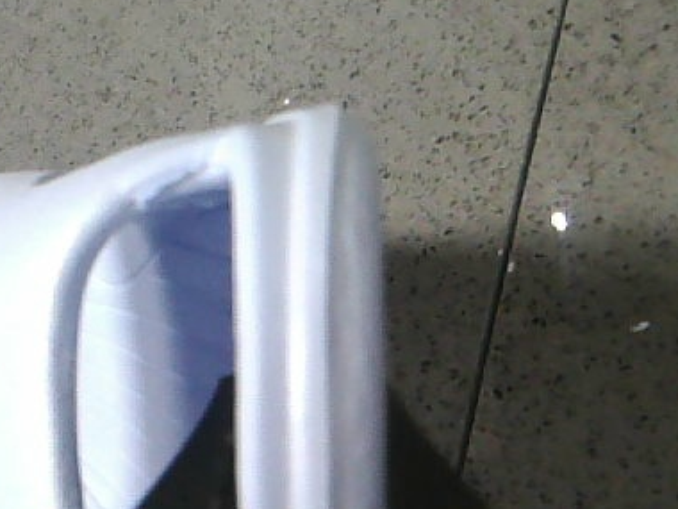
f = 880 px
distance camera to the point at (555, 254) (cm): 27.3
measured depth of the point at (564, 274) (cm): 27.0
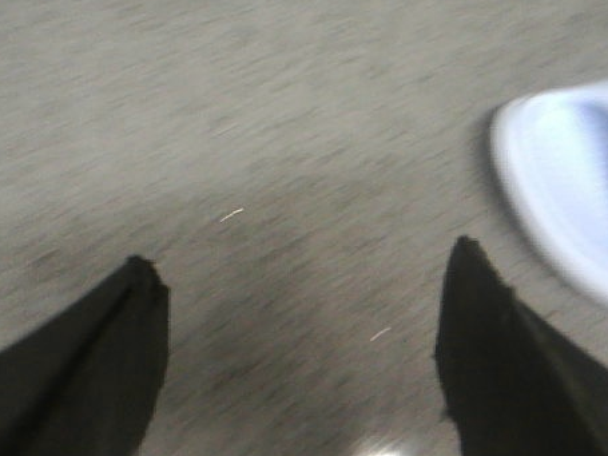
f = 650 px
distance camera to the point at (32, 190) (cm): 25.6
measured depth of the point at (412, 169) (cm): 27.6
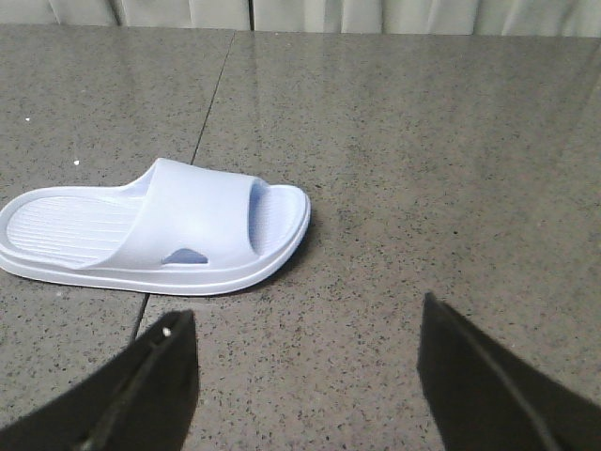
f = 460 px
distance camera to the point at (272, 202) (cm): 37.3
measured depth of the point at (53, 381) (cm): 28.7
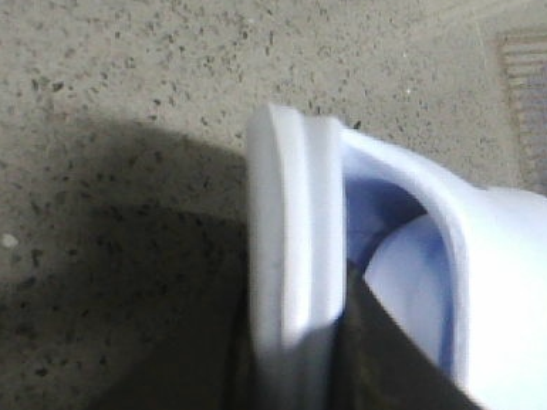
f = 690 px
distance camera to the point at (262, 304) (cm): 10.4
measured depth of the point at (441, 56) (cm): 33.5
